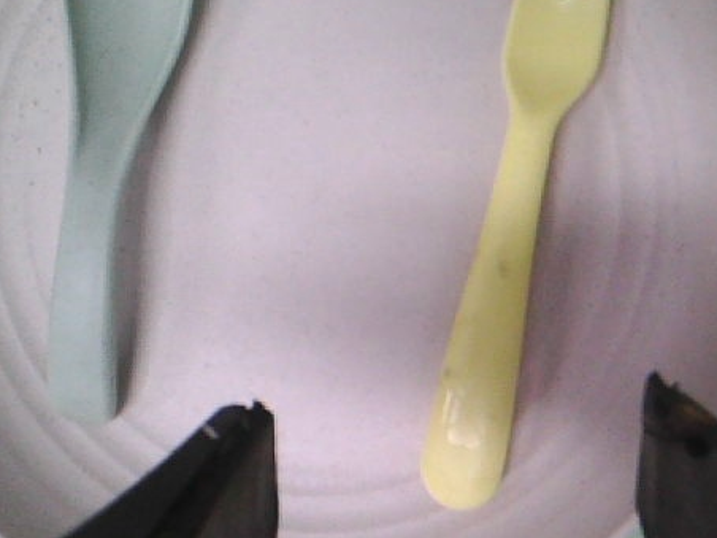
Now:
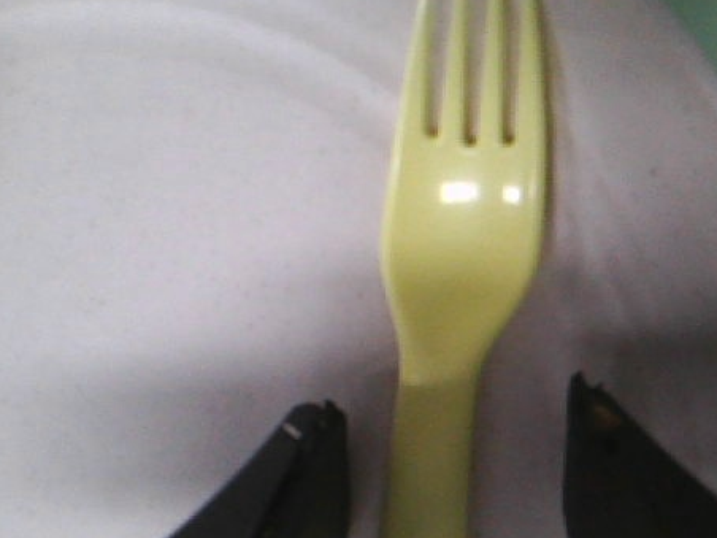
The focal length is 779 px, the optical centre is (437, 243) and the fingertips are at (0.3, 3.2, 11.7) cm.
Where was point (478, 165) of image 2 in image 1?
[566, 9]
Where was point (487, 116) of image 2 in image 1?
out of view
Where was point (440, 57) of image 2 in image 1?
out of view
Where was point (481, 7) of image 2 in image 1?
out of view
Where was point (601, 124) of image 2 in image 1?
out of view
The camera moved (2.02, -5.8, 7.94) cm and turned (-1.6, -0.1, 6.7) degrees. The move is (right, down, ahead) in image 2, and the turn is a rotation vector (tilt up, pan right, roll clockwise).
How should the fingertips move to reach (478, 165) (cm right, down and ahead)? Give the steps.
Match in image 1: (566, 9)
Lens distortion: small
Corrected for the turn = (566, 9) rotated by (1.6, 0.1, -6.7) degrees = (539, -29)
Parallax in y = -29 - 165 = -194 px
Pixels from centre = -29 - 243 = -272 px
Depth = (focal length * move down - pixels from centre * move ahead) / parallax = (779 * (-5.8) - (-272) * 7.94) / (-194) = (-4518.2 - (-2159.68)) / (-194) = -2358.52 / (-194) = 12.2 cm
Right of the camera = (x - centre x) * depth / focal length = (478 - 437) * 12.2 / 779 = 0.6 cm
Down from the camera = (y - centre y) * depth / focal length = (165 - 243) * 12.2 / 779 = -1.2 cm
From the fingertips = (right, down, depth) - fingertips = (0.6, -1.2, 12.2) - (0.3, 3.2, 11.7) = (0.3, -4.4, 0.5) cm
Is that point where the fingertips would close? no
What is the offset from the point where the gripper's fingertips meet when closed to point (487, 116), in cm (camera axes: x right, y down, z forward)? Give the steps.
Match in image 1: out of view, so can't triangulate
Estimated depth: about 11.9 cm
Right of the camera = (x - centre x) * depth / focal length = (487 - 437) * 11.9 / 779 = 0.8 cm
Down from the camera = (y - centre y) * depth / focal length = (116 - 243) * 11.9 / 779 = -1.9 cm
From the fingertips = (right, down, depth) - fingertips = (0.8, -1.9, 11.9) - (0.3, 3.2, 11.7) = (0.5, -5.1, 0.2) cm
Is that point where the fingertips would close? no
